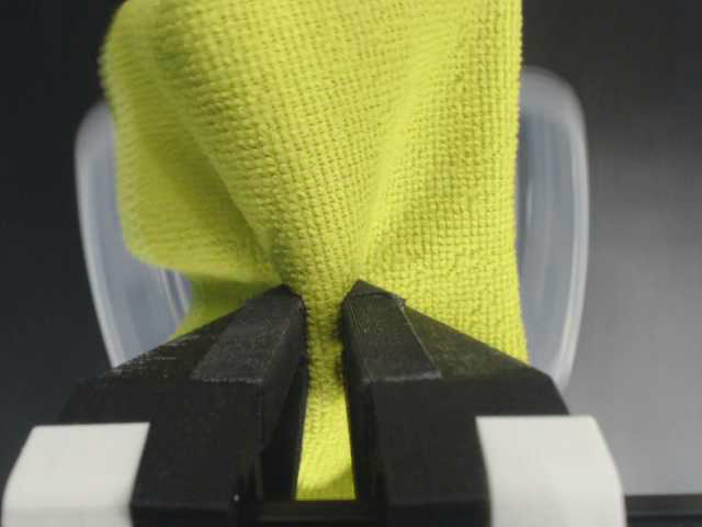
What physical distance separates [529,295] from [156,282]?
0.179m

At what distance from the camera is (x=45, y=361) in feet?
1.105

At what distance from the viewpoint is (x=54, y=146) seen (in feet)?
0.997

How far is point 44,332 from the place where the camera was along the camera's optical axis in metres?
0.332

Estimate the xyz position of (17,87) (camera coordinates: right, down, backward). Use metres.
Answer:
(-0.138, -0.074, -0.299)

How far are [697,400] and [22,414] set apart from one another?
0.348 metres

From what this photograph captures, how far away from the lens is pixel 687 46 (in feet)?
1.021

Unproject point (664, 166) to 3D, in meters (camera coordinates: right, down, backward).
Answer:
(0.154, -0.044, -0.328)

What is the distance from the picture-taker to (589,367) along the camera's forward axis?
0.361 meters

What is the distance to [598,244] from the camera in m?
0.340

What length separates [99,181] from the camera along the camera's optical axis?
0.287 m

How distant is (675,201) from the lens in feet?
1.093

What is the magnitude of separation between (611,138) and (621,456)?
0.571 feet

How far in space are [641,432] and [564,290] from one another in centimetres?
9.6

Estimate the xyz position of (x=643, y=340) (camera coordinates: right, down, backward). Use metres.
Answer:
(0.156, 0.042, -0.356)

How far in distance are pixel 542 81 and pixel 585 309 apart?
0.116 meters

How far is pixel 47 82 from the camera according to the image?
11.72 inches

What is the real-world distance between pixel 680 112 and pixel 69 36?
27.4 centimetres
